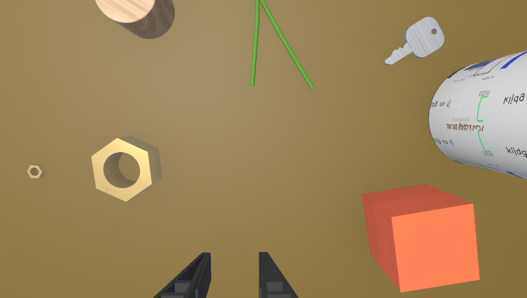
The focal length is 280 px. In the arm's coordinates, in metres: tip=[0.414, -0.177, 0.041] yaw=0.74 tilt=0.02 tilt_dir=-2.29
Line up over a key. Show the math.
Key: pixel (419, 40)
Going straight down, the gripper lands at: (246, 203)
Error right in the image ≈ 0.123 m
Error up in the image ≈ 0.120 m
Image right, in the arm's axes = (cos(yaw), sin(yaw)) = (cos(0.74), sin(0.74)) = (0.738, 0.674)
Image up, in the arm's axes = (-sin(yaw), cos(yaw)) = (-0.674, 0.738)
Move = error right × image right + error up × image up = 0.123 × (0.738, 0.674) + 0.120 × (-0.674, 0.738) = (0.010, 0.171) m
New position = tip + move = (0.414, -0.177) + (0.010, 0.171) = (0.424, -0.006) m
Distance to move = √(0.010² + 0.171²) = 0.171 m
Lined up before moving (within 0.02 m)? 0.171 ≥ 0.02, so no
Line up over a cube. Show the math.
Cube: pixel (422, 236)
Going straight down, the gripper lands at: (246, 203)
Error right in the image ≈ 0.108 m
Error up in the image ≈ -0.005 m
Image right, in the arm's axes = (cos(yaw), sin(yaw)) = (cos(0.74), sin(0.74)) = (0.738, 0.674)
Image up, in the arm's axes = (-sin(yaw), cos(yaw)) = (-0.674, 0.738)
Move = error right × image right + error up × image up = 0.108 × (0.738, 0.674) + (-0.005) × (-0.674, 0.738) = (0.083, 0.069) m
New position = tip + move = (0.414, -0.177) + (0.083, 0.069) = (0.497, -0.108) m
Distance to move = √(0.083² + 0.069²) = 0.108 m
Lined up before moving (within 0.02 m)? 0.108 ≥ 0.02, so no
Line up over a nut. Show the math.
Nut: pixel (112, 173)
Going straight down, the gripper lands at: (246, 203)
Error right in the image ≈ -0.095 m
Error up in the image ≈ 0.026 m
Image right, in the arm's axes = (cos(yaw), sin(yaw)) = (cos(0.74), sin(0.74)) = (0.738, 0.674)
Image up, in the arm's axes = (-sin(yaw), cos(yaw)) = (-0.674, 0.738)
Move = error right × image right + error up × image up = -0.095 × (0.738, 0.674) + 0.026 × (-0.674, 0.738) = (-0.088, -0.045) m
New position = tip + move = (0.414, -0.177) + (-0.088, -0.045) = (0.326, -0.222) m
Distance to move = √((-0.088)² + (-0.045)²) = 0.099 m
Lined up before moving (within 0.02 m)? 0.099 ≥ 0.02, so no
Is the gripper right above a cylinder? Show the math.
Cylinder: pixel (140, 15)
Going straight down, the gripper lands at: (246, 203)
Error right in the image ≈ -0.060 m
Error up in the image ≈ 0.126 m
Image right, in the arm's axes = (cos(yaw), sin(yaw)) = (cos(0.74), sin(0.74)) = (0.738, 0.674)
Image up, in the arm's axes = (-sin(yaw), cos(yaw)) = (-0.674, 0.738)
Move = error right × image right + error up × image up = -0.060 × (0.738, 0.674) + 0.126 × (-0.674, 0.738) = (-0.129, 0.053) m
New position = tip + move = (0.414, -0.177) + (-0.129, 0.053) = (0.285, -0.124) m
Distance to move = √((-0.129)² + 0.053²) = 0.139 m
Lined up (within 0.02 m)? 0.139 ≥ 0.02, so no
